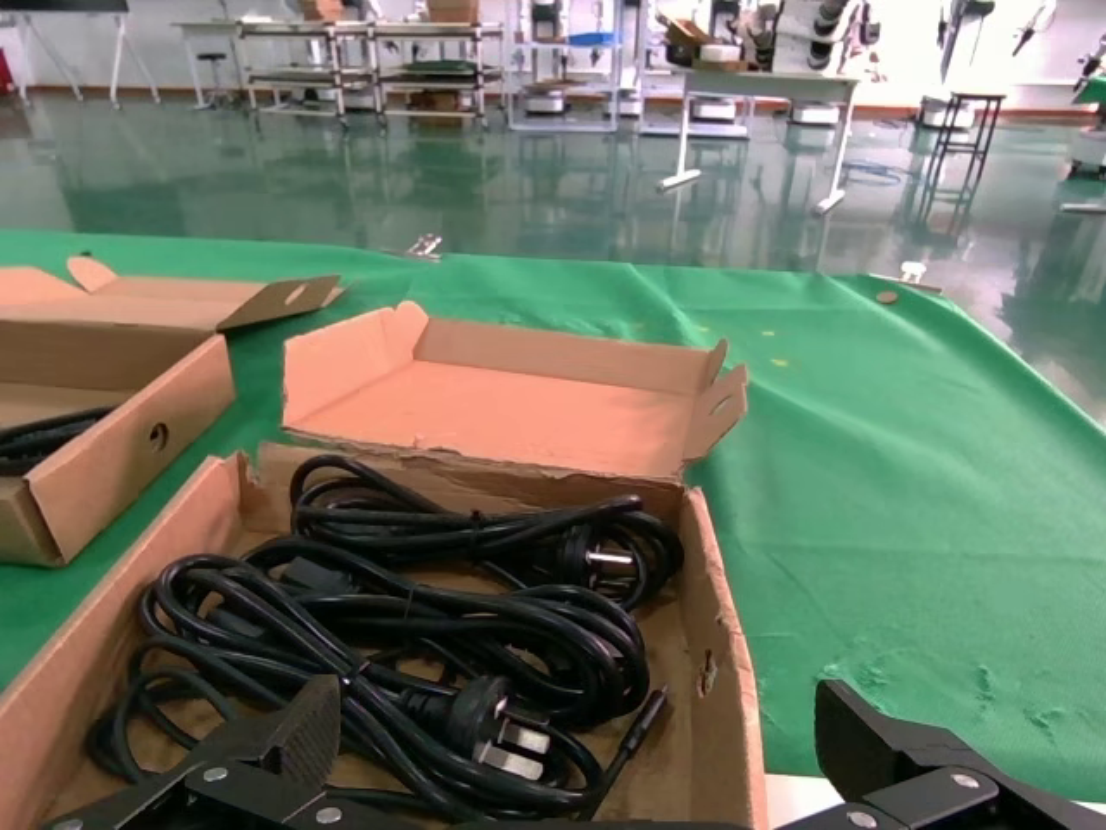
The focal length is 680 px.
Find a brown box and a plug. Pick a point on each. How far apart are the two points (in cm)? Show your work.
Brown box: pixel (128, 344), depth ≈ 47.2 cm
Plug: pixel (477, 721), depth ≈ 23.2 cm
Offset in the image plane ≈ 31.5 cm
Depth offset = 47.2 - 23.2 = 24.0 cm
Total distance = sqrt(offset in the image plane^2 + depth offset^2) = sqrt(31.5^2 + 24.0^2) = 39.6 cm
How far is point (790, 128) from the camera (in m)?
4.52
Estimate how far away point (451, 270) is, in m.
0.70
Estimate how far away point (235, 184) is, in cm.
363.3
